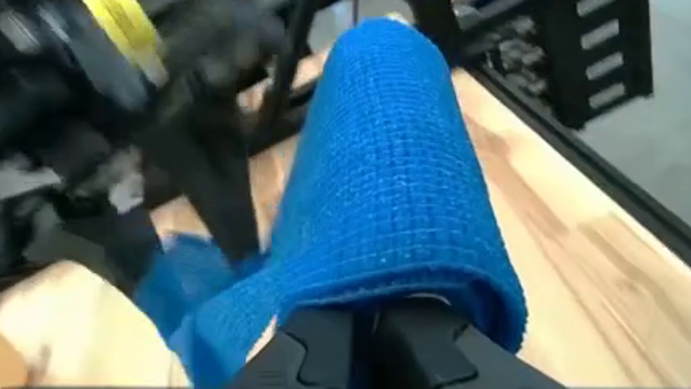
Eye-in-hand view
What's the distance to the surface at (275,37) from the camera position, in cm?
21.2 cm or so.
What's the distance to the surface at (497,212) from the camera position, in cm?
40.8 cm or so.
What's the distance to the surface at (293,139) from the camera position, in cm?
61.3 cm or so.
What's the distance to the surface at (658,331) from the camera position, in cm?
29.8 cm or so.
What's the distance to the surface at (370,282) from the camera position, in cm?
8.2 cm or so.
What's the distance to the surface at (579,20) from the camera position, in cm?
60.8 cm or so.
